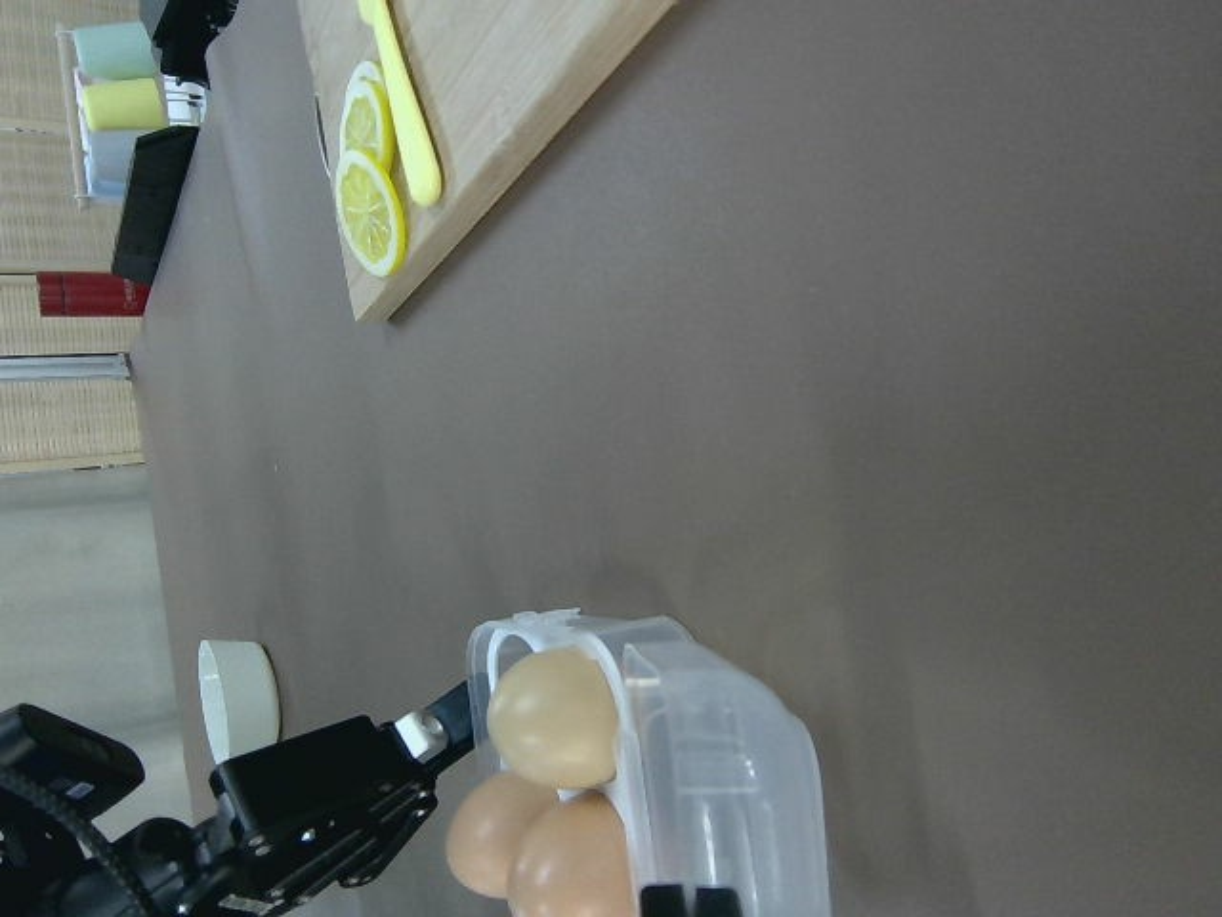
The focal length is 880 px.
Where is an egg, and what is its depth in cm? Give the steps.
Location: (554, 721)
Opposite edges: (552, 650), (552, 786)
Size in pixels = 786 - 650 = 136 px
True size ≈ 3.6 cm
Distance from the camera = focal length × true size / size in pixels = 880 × 3.6 / 136 = 23.3 cm
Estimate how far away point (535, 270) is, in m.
0.342
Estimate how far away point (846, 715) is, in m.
0.232
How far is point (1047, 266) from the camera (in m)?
0.178
